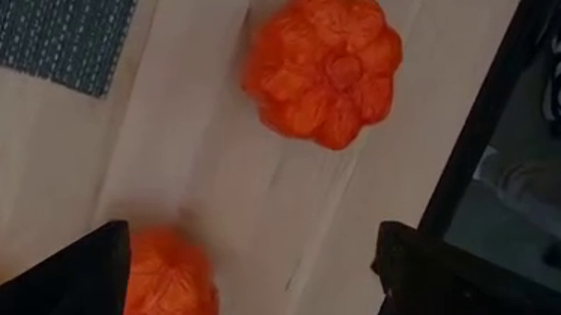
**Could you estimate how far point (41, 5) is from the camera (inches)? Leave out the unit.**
9.1

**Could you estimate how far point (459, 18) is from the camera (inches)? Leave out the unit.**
11.6

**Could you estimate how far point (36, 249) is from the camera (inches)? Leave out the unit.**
10.3

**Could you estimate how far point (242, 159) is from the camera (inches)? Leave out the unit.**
11.1

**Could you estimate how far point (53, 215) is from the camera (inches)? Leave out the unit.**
10.2

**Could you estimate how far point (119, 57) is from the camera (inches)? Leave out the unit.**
9.7

